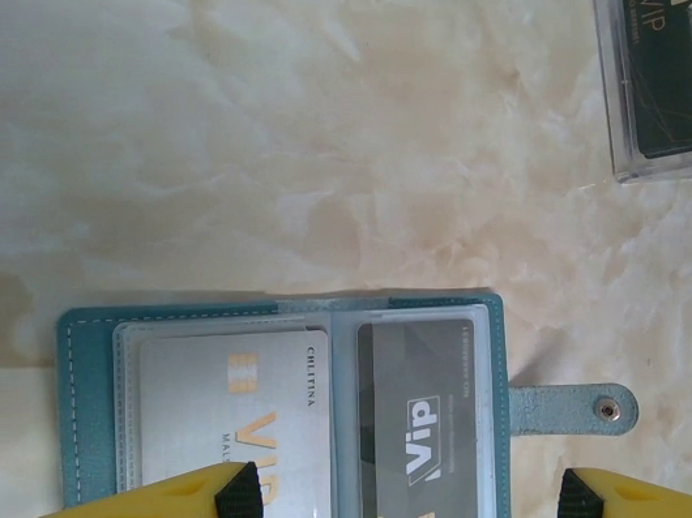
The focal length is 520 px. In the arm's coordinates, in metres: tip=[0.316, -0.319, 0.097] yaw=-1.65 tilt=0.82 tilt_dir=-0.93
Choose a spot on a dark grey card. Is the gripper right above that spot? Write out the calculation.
Dark grey card: pixel (417, 377)
Spot straight below the gripper: (261, 430)
Offset right in the image ≈ 0.056 m
Offset up in the image ≈ 0.011 m
Image right, in the arm's axes = (cos(yaw), sin(yaw)) = (cos(-1.65), sin(-1.65)) = (-0.079, -0.997)
Image up, in the arm's axes = (-sin(yaw), cos(yaw)) = (0.997, -0.079)
Move = offset right × image right + offset up × image up = 0.056 × (-0.079, -0.997) + 0.011 × (0.997, -0.079) = (0.007, -0.057) m
New position = tip + move = (0.316, -0.319) + (0.007, -0.057) = (0.323, -0.376) m
Distance to move = √(0.007² + (-0.057)²) = 0.057 m
Lined up (within 0.02 m)? 0.057 ≥ 0.02, so no
